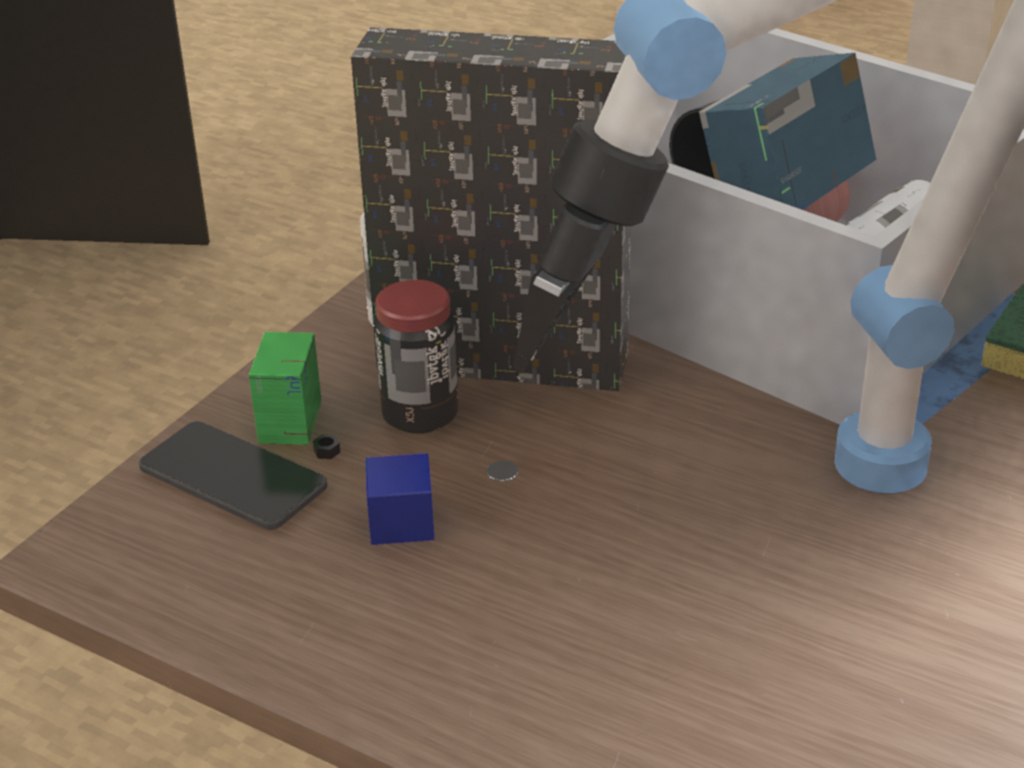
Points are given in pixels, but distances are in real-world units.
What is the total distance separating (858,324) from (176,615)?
555mm

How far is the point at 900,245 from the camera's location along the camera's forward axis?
1216 mm

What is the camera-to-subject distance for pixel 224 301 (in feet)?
10.233

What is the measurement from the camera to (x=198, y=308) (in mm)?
3100

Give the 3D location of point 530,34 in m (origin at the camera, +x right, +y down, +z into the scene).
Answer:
(0.048, -0.901, 4.150)

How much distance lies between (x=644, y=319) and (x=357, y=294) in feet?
0.889

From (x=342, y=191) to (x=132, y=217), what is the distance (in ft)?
1.510

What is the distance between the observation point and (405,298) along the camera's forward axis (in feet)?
4.116

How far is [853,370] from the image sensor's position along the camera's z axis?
1263 millimetres

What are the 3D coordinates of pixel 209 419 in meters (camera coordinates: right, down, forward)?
(-0.249, 0.029, 1.322)

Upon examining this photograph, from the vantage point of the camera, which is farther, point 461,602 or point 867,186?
point 867,186

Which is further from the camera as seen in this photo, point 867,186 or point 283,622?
point 867,186

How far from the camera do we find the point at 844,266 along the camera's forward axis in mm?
1222

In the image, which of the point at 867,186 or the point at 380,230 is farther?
the point at 867,186

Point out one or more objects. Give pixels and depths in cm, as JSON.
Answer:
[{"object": "phone", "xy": [234, 475], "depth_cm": 124.7}, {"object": "cube", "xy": [399, 499], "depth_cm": 116.5}]

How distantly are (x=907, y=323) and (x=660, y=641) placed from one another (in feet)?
0.932

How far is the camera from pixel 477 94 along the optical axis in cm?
120.9

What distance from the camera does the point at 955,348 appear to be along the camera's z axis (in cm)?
138.3
